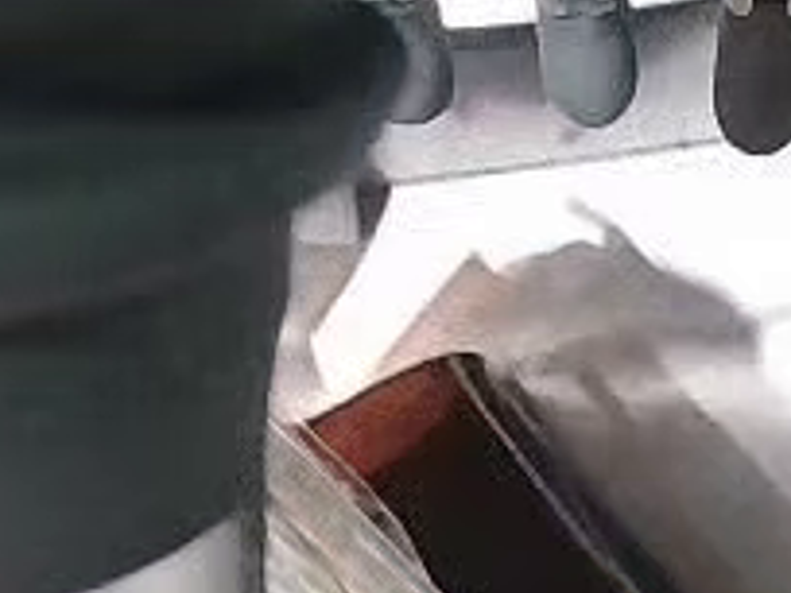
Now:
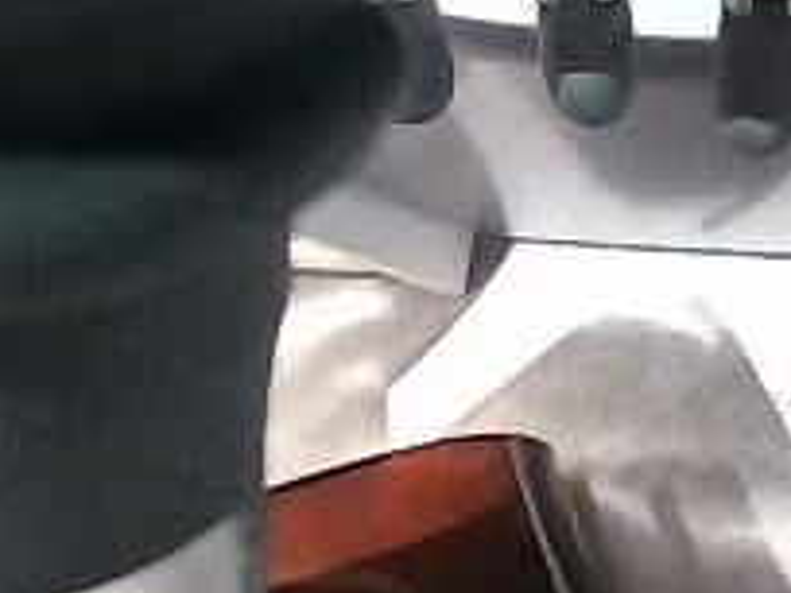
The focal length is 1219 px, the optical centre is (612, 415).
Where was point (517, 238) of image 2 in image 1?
[393, 181]
